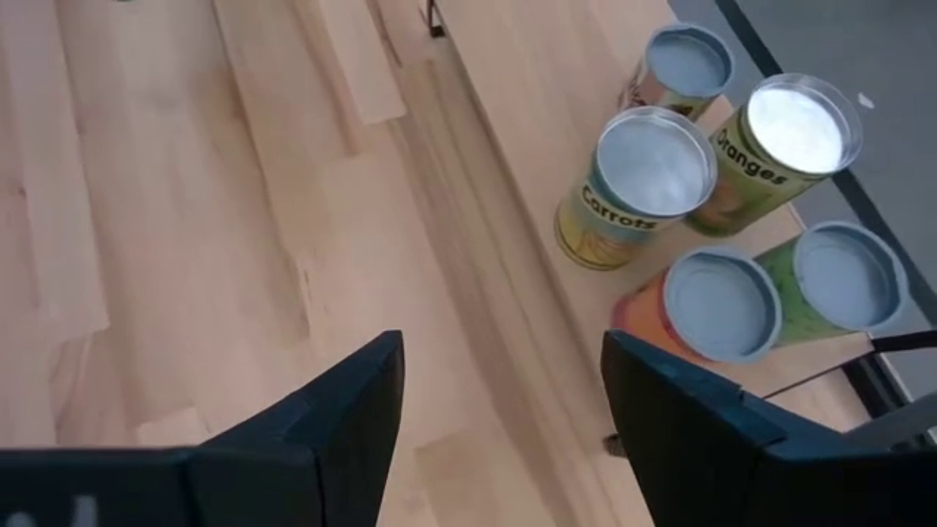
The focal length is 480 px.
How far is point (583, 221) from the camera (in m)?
0.306
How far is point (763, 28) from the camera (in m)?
1.592
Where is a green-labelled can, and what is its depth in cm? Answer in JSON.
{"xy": [835, 270], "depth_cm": 27.5}
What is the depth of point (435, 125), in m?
0.429
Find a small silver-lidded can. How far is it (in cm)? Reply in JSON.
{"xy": [681, 78], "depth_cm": 33.4}
